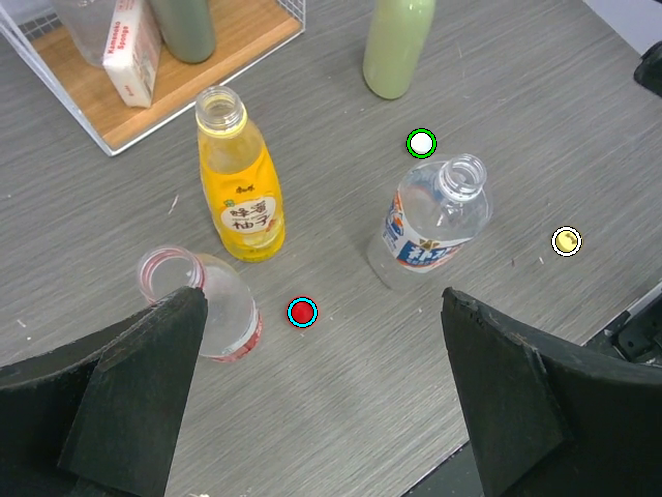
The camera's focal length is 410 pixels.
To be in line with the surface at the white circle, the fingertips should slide 273 mm to the right.
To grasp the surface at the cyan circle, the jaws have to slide left.
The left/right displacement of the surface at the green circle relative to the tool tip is 113 mm to the right.
